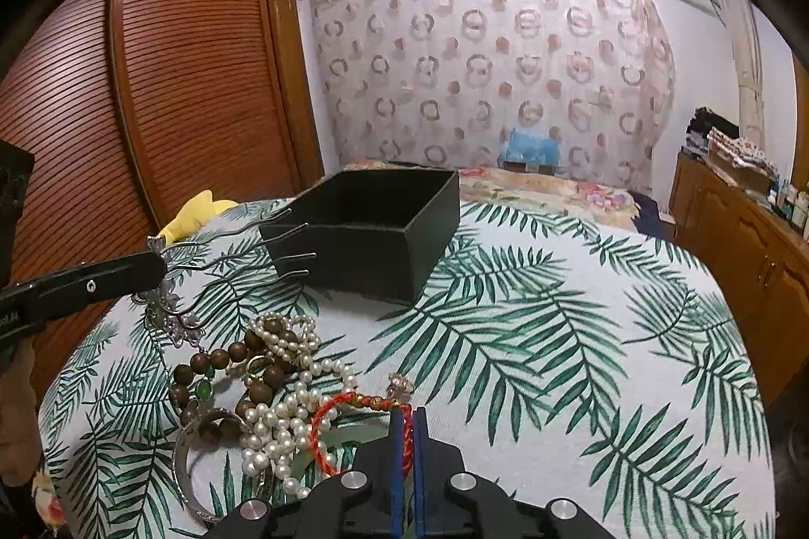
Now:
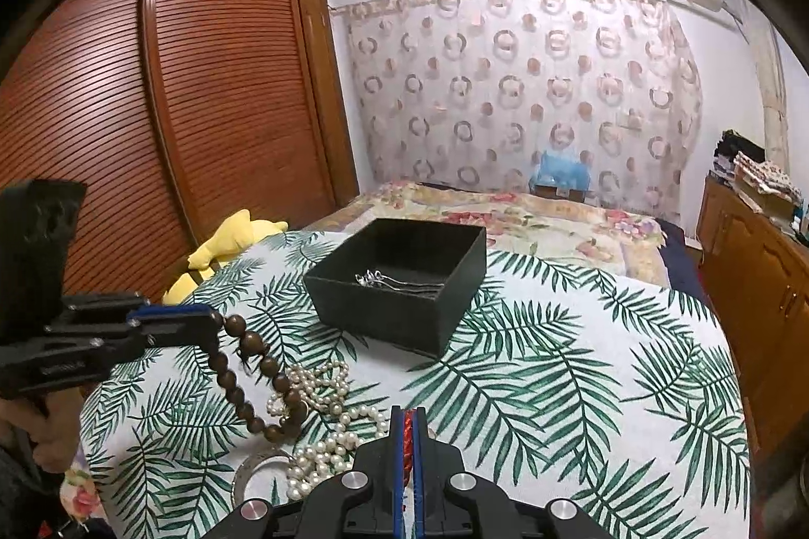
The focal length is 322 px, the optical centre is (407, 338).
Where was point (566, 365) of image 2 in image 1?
[557, 307]
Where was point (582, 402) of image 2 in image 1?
[580, 345]
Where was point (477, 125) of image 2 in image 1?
[444, 104]
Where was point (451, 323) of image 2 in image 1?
[424, 268]
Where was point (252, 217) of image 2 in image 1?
[214, 198]
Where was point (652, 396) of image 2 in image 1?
[655, 338]
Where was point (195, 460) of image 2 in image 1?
[144, 440]
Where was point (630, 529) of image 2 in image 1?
[655, 484]
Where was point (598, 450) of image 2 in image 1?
[606, 395]
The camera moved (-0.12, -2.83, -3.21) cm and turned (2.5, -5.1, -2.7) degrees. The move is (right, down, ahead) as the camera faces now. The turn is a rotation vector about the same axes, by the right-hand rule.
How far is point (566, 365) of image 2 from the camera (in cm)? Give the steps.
In image 1: (557, 307)
Lens distortion: too large to triangulate
Estimated depth ~ 22.8 cm
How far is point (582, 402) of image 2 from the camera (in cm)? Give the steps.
In image 1: (580, 345)
Lens distortion: too large to triangulate
Estimated depth ~ 20.1 cm
